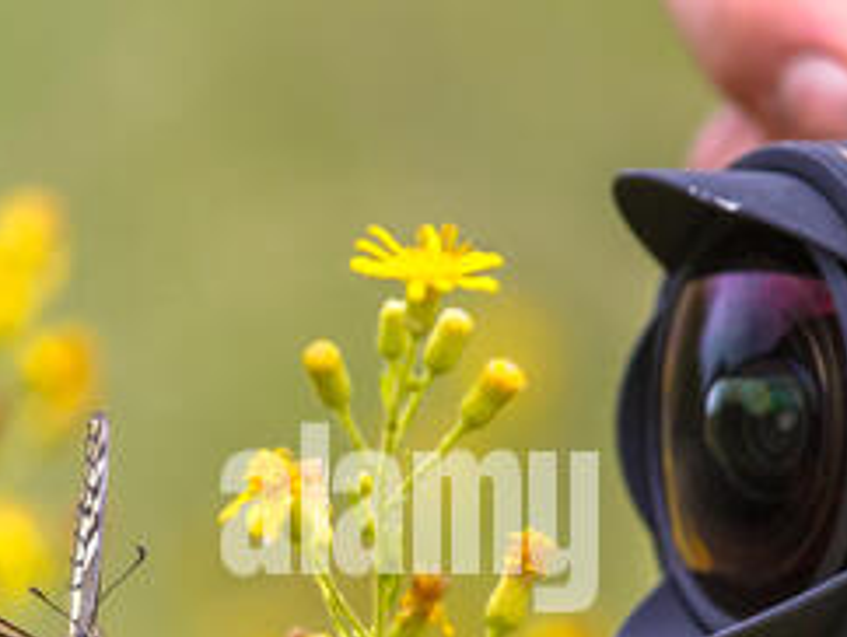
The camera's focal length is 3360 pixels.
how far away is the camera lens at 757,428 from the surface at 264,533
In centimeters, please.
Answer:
About 9.3 cm
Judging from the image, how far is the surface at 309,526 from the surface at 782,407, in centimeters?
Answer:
About 8.8 cm
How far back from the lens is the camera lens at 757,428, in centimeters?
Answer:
About 48.7 cm
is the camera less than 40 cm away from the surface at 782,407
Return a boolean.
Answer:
False
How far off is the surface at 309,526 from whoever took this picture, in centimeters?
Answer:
About 42.9 cm
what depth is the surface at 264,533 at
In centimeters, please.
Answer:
About 42.6 cm
